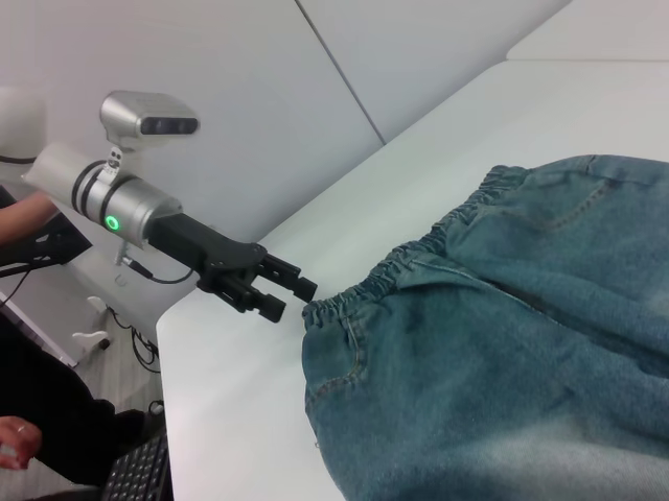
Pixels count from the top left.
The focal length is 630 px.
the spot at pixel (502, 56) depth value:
88.8 cm
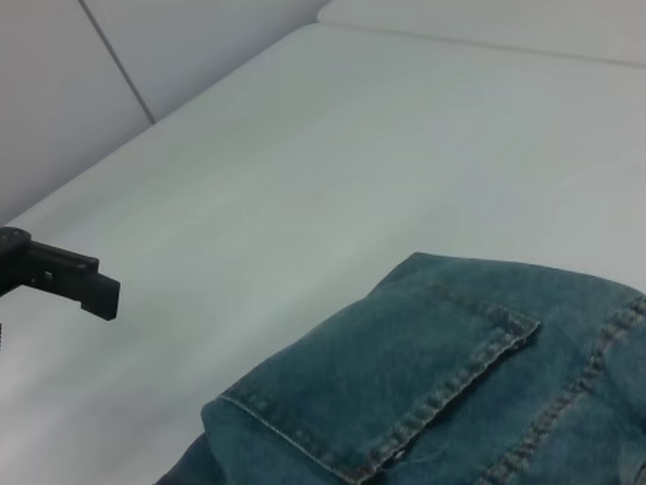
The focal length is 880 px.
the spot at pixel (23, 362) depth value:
61.2 cm
